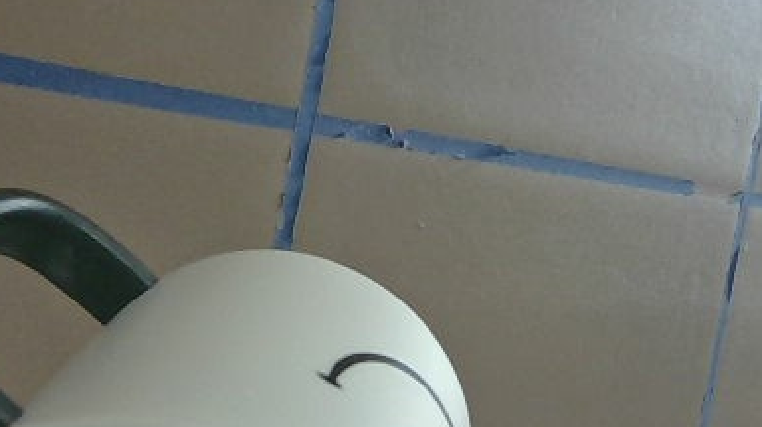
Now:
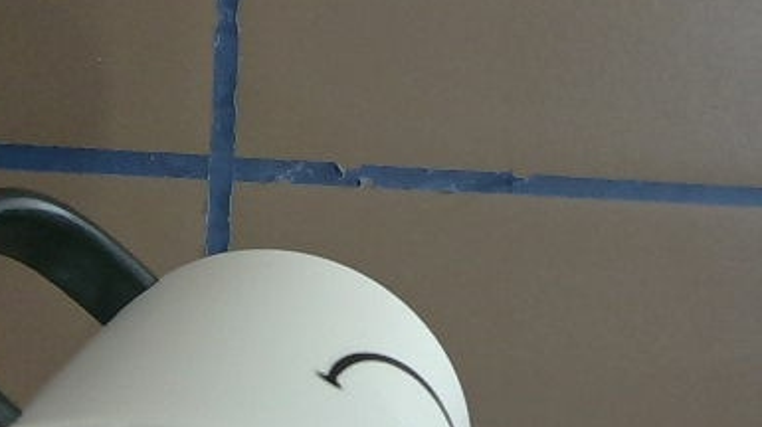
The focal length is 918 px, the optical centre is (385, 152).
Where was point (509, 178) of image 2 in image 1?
[499, 151]
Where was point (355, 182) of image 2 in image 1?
[399, 144]
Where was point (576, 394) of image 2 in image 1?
[514, 328]
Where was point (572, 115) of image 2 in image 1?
[549, 102]
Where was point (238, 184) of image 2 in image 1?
[316, 138]
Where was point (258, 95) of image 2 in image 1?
[341, 59]
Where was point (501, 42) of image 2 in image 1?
[514, 35]
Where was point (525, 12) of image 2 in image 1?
[533, 12]
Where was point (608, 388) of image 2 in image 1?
[533, 324]
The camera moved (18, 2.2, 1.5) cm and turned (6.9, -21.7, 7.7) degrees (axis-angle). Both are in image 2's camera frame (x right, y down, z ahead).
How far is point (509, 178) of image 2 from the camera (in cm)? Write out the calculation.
In image 1: (499, 151)
Lens distortion: small
With the camera's turn undone = (499, 151) rotated by (-6.9, 21.7, -7.7) degrees = (897, 227)
Disparity in x = 897 - 509 = 388 px
Pixels from centre = 897 - 385 = 512 px
Depth = (focal length * move right - pixels from centre * move ahead) / disparity = (918 * 18 - 512 * 1.5) / 388 = (16524 - 768) / 388 = 15756 / 388 = 40.6 cm
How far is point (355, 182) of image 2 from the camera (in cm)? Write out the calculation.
In image 1: (399, 144)
Lens distortion: small
With the camera's turn undone = (399, 144) rotated by (-6.9, 21.7, -7.7) degrees = (774, 233)
Disparity in x = 774 - 355 = 419 px
Pixels from centre = 774 - 385 = 389 px
Depth = (focal length * move right - pixels from centre * move ahead) / disparity = (918 * 18 - 389 * 1.5) / 419 = (16524 - 583.5) / 419 = 15940.5 / 419 = 38.0 cm
